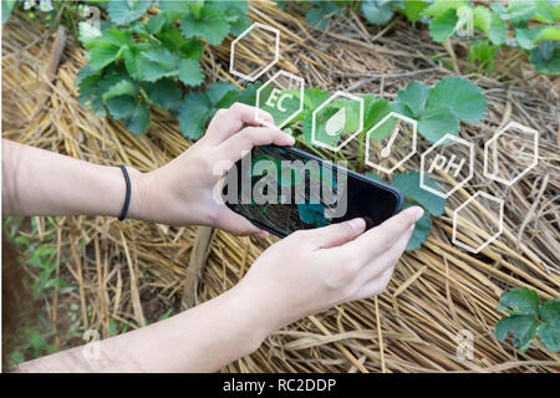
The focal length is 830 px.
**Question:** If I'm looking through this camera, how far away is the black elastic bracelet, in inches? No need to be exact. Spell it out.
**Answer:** Twenty-nine inches.

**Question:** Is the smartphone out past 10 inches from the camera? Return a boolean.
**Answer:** True

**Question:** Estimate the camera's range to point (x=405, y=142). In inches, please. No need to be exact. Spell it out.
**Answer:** Twenty-nine inches.

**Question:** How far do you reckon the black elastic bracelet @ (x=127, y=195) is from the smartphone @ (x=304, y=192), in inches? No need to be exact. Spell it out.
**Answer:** Seven inches.

